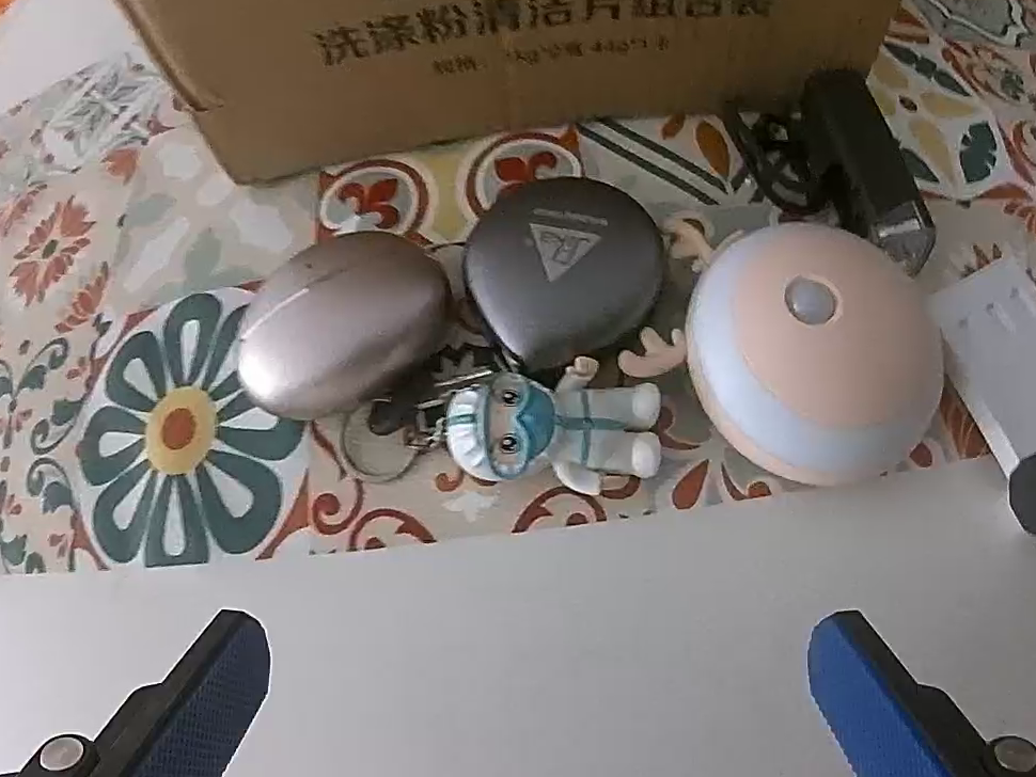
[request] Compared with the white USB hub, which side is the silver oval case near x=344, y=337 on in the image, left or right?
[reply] Left
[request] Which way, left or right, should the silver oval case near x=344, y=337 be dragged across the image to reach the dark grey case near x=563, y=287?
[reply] Right
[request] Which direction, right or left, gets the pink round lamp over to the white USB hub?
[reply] Right
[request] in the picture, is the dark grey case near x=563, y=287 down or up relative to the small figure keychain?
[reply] Up
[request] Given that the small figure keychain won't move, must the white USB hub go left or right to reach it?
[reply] Left
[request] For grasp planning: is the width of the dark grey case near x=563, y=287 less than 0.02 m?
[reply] No
